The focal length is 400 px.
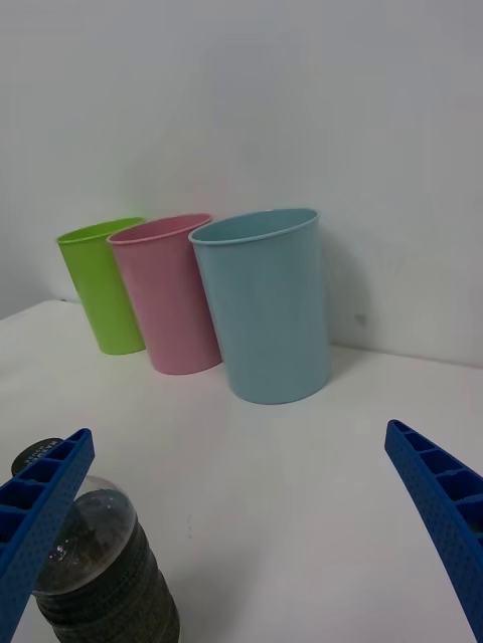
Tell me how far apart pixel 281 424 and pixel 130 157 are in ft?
1.762

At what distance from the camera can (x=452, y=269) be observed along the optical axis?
48.4 centimetres

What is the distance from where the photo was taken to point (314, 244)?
1.504 ft

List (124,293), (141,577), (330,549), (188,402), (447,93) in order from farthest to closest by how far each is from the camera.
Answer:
(124,293) > (188,402) > (447,93) > (330,549) > (141,577)

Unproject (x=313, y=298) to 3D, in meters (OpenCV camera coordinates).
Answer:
(0.091, -0.031, 0.476)

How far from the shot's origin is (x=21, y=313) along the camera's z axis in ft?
3.582

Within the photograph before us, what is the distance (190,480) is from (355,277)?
34.7 cm

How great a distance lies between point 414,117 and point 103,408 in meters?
0.550

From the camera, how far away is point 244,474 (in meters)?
0.416

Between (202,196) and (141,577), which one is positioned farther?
(202,196)

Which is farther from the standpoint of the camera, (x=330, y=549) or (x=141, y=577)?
(x=330, y=549)

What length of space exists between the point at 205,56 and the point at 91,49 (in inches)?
9.61

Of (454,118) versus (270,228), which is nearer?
(454,118)

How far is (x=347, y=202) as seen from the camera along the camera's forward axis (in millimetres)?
517

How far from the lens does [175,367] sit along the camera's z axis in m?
0.624

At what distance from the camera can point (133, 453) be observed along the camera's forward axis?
47.7 cm

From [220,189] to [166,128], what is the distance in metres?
0.134

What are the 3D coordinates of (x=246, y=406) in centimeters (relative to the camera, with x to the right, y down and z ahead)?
(1.1, 10.8, 52.4)

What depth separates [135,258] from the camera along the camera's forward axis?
1.798 ft

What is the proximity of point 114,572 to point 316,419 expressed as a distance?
30.5 cm

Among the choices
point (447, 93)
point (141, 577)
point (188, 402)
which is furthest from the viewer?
point (188, 402)

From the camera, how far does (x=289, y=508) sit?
0.368 meters

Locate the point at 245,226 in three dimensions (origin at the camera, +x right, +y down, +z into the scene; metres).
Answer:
(0.011, -0.139, 0.561)
